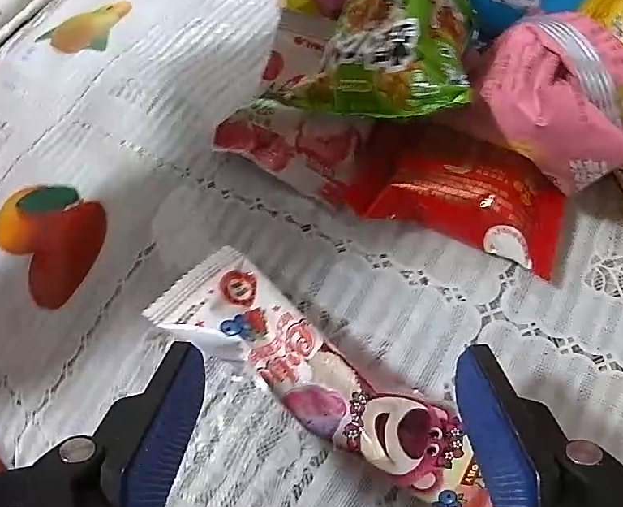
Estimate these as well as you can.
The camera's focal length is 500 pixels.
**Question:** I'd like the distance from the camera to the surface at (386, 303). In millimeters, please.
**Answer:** 160

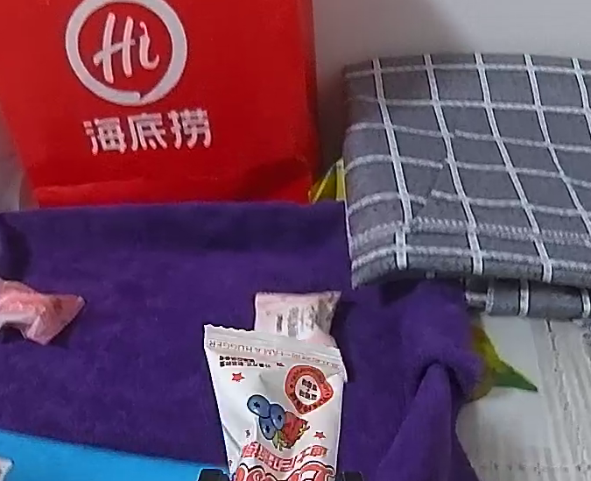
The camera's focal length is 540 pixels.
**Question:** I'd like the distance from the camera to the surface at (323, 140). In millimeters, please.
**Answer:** 455

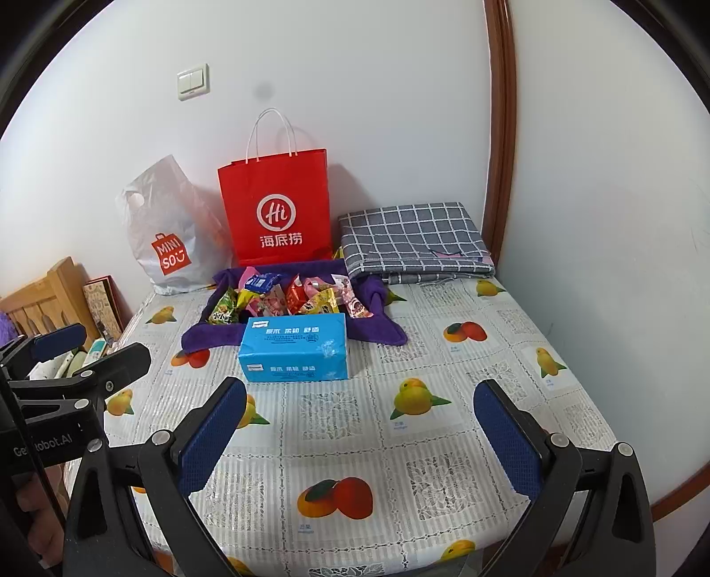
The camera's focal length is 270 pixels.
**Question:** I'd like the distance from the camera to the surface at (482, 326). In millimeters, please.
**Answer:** 469

